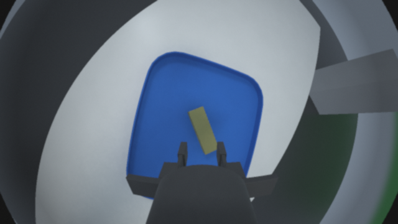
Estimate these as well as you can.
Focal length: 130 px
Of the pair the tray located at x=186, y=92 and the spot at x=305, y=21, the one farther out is the spot at x=305, y=21.
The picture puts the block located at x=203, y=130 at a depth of 22.6 cm.
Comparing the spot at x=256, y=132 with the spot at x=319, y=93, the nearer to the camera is the spot at x=256, y=132.
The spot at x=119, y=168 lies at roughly 20.7 cm from the camera.
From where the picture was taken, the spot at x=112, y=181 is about 20.1 cm away.
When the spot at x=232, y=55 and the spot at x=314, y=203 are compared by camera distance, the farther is the spot at x=314, y=203.
